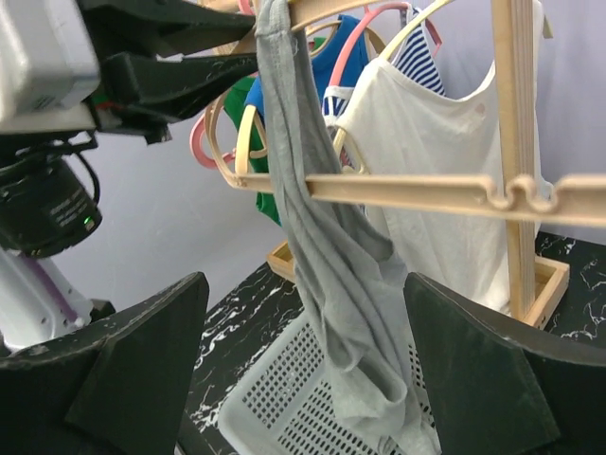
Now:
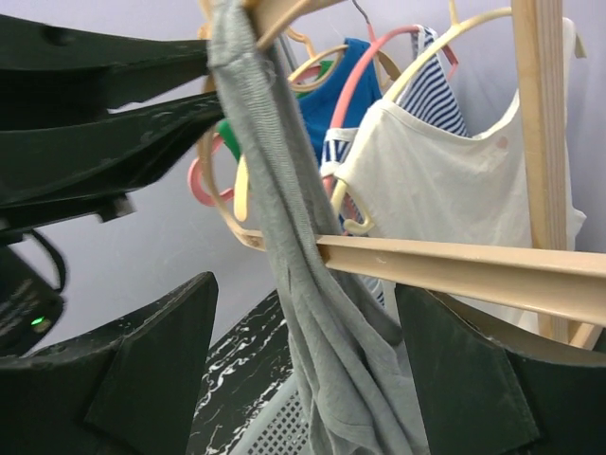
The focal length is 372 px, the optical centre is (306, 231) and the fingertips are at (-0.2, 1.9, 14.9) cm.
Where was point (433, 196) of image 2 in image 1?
[420, 152]
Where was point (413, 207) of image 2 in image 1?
[402, 159]
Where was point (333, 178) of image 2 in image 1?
[332, 129]
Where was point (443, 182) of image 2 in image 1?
[429, 139]
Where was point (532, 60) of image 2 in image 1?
[506, 26]
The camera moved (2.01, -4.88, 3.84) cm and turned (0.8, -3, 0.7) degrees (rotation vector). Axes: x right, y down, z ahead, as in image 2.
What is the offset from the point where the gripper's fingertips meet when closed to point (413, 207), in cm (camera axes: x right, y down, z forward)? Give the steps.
Match in image 1: (402, 159)
Lens distortion: small
With the camera's turn undone = (402, 159) rotated by (-0.8, 3, -0.7) degrees = (422, 162)
Parallax in y = 162 - 207 = -45 px
Pixels from centre = 162 - 231 = -69 px
Depth = (focal length * move down - pixels from centre * move ahead) / parallax = (372 * (-4.88) - (-69) * 3.84) / (-45) = (-1815.36 - (-264.96)) / (-45) = -1550.4 / (-45) = 34.5 cm
Right of the camera = (x - centre x) * depth / focal length = (413 - 306) * 34.5 / 372 = 9.9 cm
Down from the camera = (y - centre y) * depth / focal length = (207 - 231) * 34.5 / 372 = -2.2 cm
From the fingertips = (right, down, depth) - fingertips = (9.9, -2.2, 34.5) - (-0.2, 1.9, 14.9) = (10.1, -4.1, 19.6) cm
Between the fingers? no
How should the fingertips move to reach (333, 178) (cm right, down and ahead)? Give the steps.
Match in image 1: (332, 129)
Lens distortion: small
With the camera's turn undone = (332, 129) rotated by (-0.8, 3, -0.7) degrees = (350, 134)
Parallax in y = 134 - 178 = -44 px
Pixels from centre = 134 - 231 = -97 px
Depth = (focal length * move down - pixels from centre * move ahead) / parallax = (372 * (-4.88) - (-97) * 3.84) / (-44) = (-1815.36 - (-372.48)) / (-44) = -1442.88 / (-44) = 32.8 cm
Right of the camera = (x - centre x) * depth / focal length = (333 - 306) * 32.8 / 372 = 2.4 cm
Down from the camera = (y - centre y) * depth / focal length = (178 - 231) * 32.8 / 372 = -4.7 cm
From the fingertips = (right, down, depth) - fingertips = (2.4, -4.7, 32.8) - (-0.2, 1.9, 14.9) = (2.6, -6.6, 17.9) cm
Between the fingers? no
